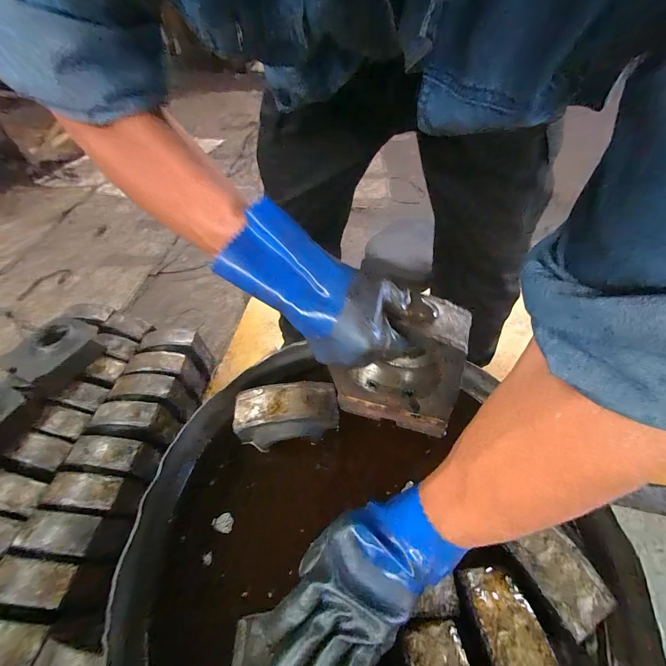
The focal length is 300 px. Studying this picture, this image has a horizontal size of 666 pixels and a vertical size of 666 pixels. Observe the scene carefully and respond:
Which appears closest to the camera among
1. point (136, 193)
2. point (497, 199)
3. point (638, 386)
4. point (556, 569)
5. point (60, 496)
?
point (638, 386)

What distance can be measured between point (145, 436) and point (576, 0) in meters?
0.888

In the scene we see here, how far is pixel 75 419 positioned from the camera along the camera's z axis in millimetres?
744

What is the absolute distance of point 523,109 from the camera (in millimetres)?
191

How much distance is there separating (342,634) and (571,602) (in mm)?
238

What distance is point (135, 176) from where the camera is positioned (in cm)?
25.0

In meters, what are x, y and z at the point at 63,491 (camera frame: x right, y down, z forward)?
(-0.579, 0.341, 0.635)

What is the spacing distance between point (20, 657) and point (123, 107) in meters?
0.817

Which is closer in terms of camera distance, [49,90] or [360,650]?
[49,90]

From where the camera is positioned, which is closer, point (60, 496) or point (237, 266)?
point (237, 266)

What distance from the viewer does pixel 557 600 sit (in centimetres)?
30.2

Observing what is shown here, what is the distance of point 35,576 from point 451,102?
924mm

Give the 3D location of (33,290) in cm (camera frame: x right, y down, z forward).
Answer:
(-131.8, -18.5, 130.2)

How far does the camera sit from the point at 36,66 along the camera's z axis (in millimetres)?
191

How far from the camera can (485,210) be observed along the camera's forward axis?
526 mm

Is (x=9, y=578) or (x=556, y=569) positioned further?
(x=9, y=578)

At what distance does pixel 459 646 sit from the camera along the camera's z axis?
0.967ft

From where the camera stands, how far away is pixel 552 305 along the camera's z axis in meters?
0.133

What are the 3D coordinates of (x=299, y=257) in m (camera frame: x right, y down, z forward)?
(-0.028, -0.064, 0.253)

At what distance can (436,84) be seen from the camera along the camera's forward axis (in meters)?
0.217

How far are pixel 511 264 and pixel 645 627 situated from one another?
510 millimetres

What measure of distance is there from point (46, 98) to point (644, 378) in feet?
1.248

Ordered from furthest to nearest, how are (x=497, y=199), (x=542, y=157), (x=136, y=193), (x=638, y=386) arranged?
(x=497, y=199)
(x=542, y=157)
(x=136, y=193)
(x=638, y=386)
